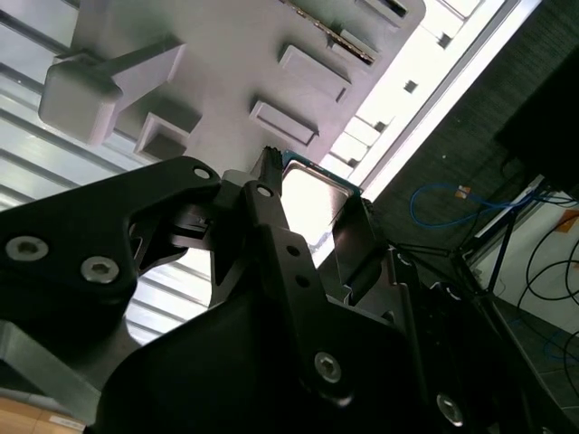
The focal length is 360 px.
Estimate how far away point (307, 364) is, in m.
0.062
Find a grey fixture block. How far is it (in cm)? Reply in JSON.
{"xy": [296, 62], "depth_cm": 26.7}
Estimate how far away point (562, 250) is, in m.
1.258
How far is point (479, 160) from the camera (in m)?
1.222
